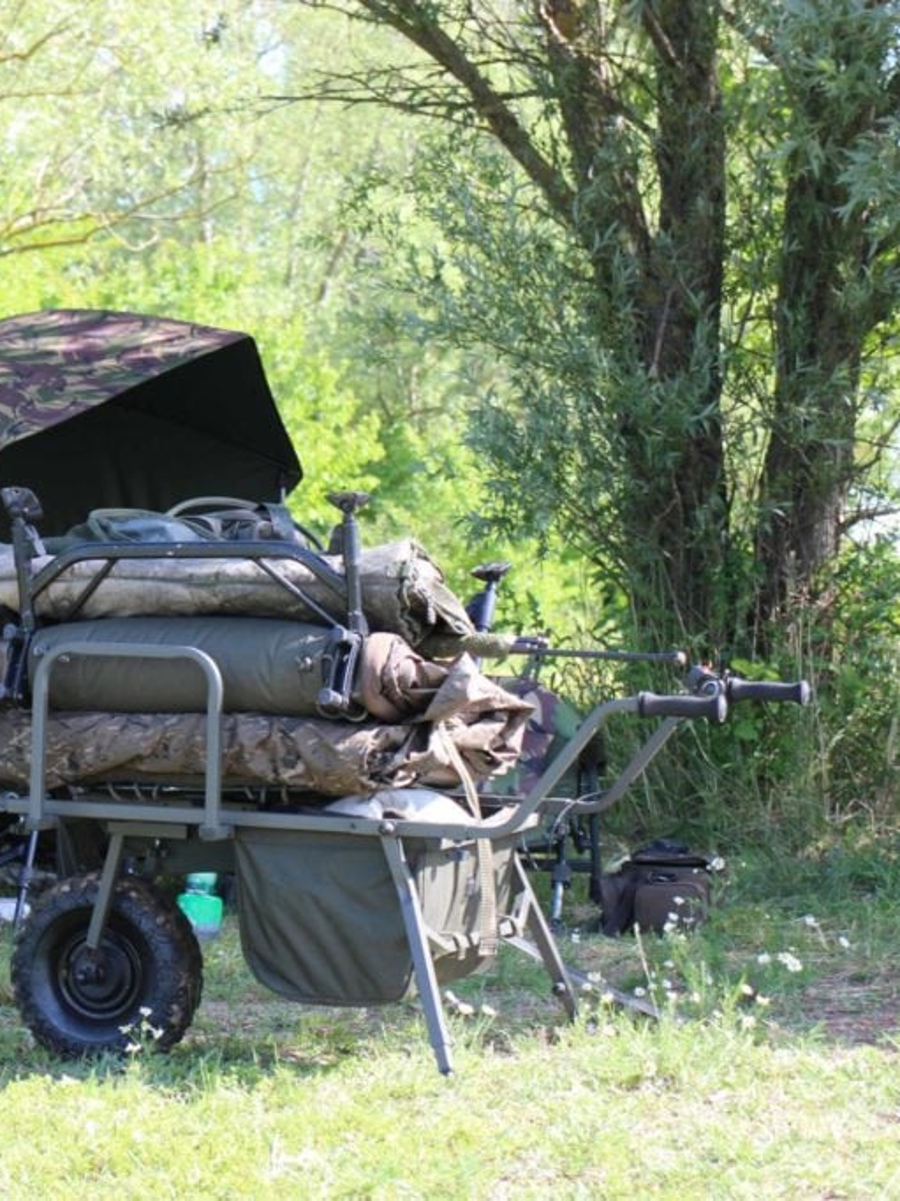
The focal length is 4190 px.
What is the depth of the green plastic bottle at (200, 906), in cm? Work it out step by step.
Endpoints: (193, 872), (209, 939)
Real size ~ 24.0 cm
Apparent size = sqrt((209 - 193)**2 + (939 - 872)**2) = 69 px
Distance from the camera = focal length * real size / apparent size = 4190 * 24.0 / 69 = 1457.4 cm
